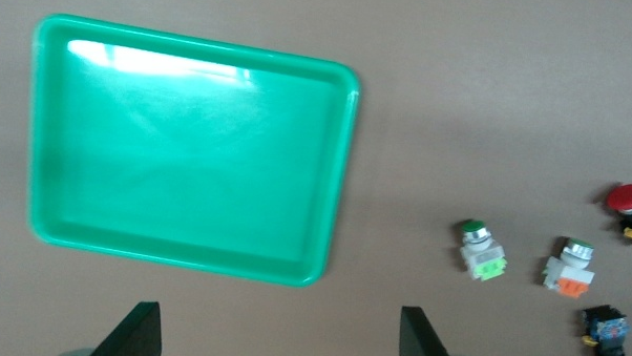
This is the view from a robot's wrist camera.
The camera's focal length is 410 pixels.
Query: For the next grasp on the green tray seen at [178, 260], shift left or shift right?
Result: left
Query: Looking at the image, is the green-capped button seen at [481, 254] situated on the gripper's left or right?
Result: right
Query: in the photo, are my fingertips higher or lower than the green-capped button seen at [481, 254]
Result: lower
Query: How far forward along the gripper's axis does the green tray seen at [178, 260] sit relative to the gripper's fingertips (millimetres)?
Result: about 296 millimetres
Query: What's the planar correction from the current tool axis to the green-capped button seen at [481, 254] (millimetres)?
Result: right 207 millimetres, down 52 millimetres
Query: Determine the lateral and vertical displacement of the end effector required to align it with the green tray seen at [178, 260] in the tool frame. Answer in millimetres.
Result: left 136 millimetres, down 62 millimetres
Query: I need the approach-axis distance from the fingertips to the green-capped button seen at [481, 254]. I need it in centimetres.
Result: about 29.0 centimetres
